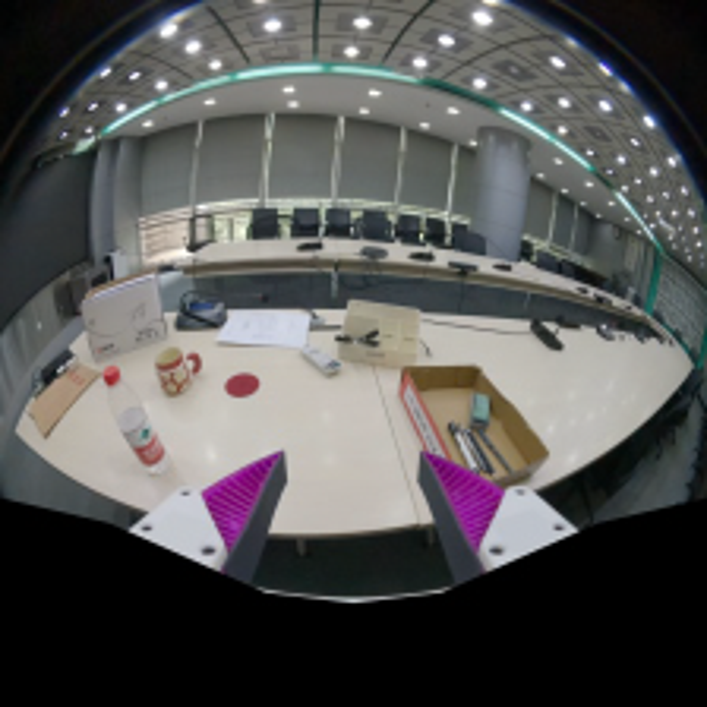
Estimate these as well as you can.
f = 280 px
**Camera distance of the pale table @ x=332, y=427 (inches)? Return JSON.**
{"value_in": 22.0}

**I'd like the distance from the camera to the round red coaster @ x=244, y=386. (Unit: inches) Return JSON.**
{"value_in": 25.2}

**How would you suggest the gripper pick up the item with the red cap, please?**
Please grip it gently around the middle and keep it upright, so that the thin plastic isn't crushed.

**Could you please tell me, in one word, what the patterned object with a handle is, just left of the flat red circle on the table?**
Mug.

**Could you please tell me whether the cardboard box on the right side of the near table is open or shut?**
The cardboard box is open at the top.

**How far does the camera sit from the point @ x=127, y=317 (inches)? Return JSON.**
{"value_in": 25.7}

